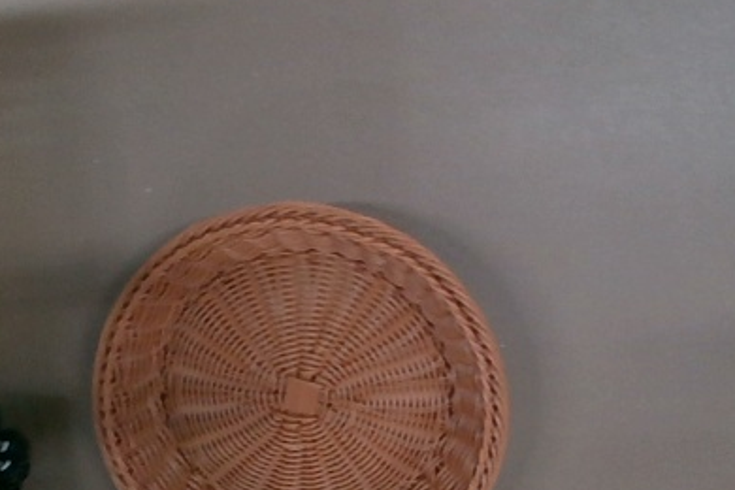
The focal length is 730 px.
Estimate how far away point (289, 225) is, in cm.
48.0
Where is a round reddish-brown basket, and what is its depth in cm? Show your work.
Pixel: (300, 391)
Edges: (95, 401), (507, 401)
Size in pixels = 507 − 95 = 412 px
Physical size ≈ 29.1 cm
Distance = focal length × physical size / size in pixels = 730 × 29.1 / 412 = 51.6 cm
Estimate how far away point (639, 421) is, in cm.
55.1
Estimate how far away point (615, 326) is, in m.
0.54
